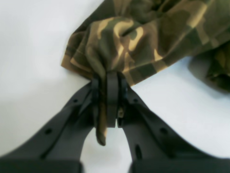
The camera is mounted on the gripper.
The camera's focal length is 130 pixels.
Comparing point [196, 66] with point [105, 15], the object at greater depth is point [196, 66].
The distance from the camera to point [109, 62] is 10 cm.
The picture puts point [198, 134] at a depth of 13 cm.
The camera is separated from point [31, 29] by 13 cm.
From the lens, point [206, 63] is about 14 cm away.
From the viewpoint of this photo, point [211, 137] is 13 cm away.
